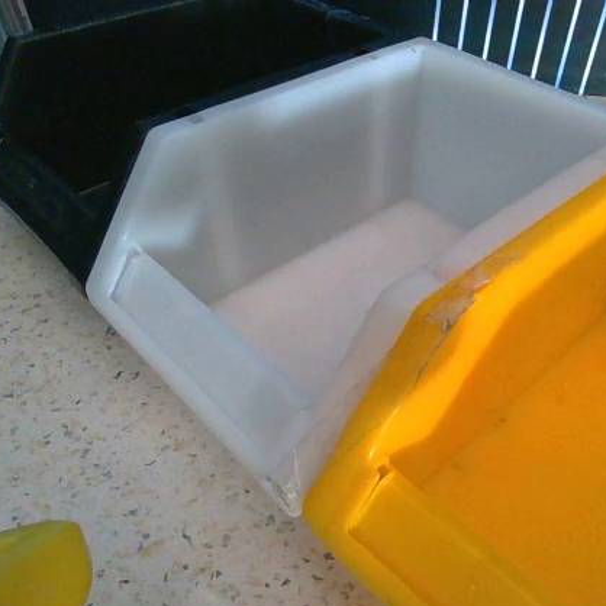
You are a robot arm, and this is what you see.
[INFO] L/R of the yellow bin at (x=503, y=290) w.r.t. gripper: Right
[INFO] fingertip approach distance the yellow bin at (x=503, y=290): 6.9 cm
[INFO] the yellow bin at (x=503, y=290) vertical offset from gripper line, tool frame: 2.0 cm up
